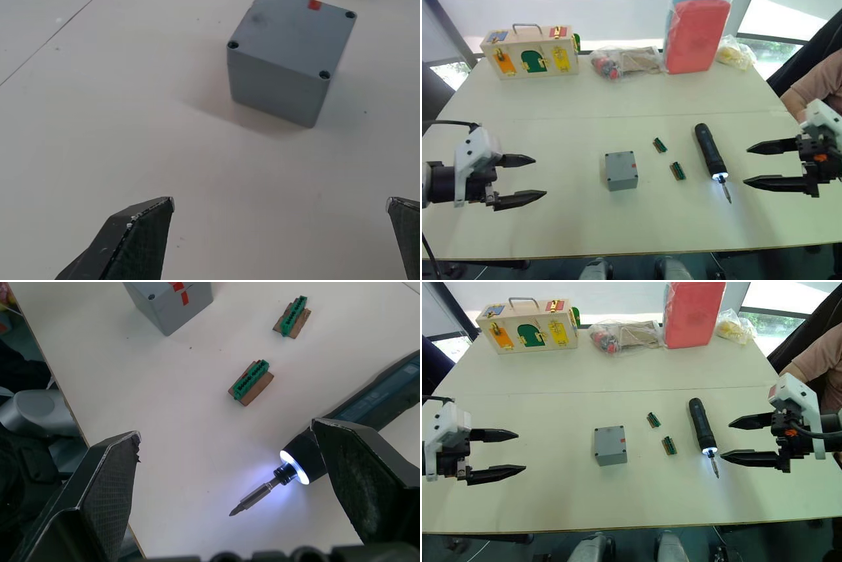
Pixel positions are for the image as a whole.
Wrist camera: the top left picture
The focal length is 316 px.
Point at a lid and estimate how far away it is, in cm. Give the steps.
Position in the image: (290, 32)
Edge pixels: (245, 15), (344, 47)
Span in the image = √((344 − 245)² + (47 − 15)²) = 104 px
True span ≈ 7.4 cm
Depth = focal length × true span ÷ span in the image = 316 × 7.4 ÷ 104 = 22.5 cm
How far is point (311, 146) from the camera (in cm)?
24.7
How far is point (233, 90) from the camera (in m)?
0.25
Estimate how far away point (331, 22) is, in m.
0.23
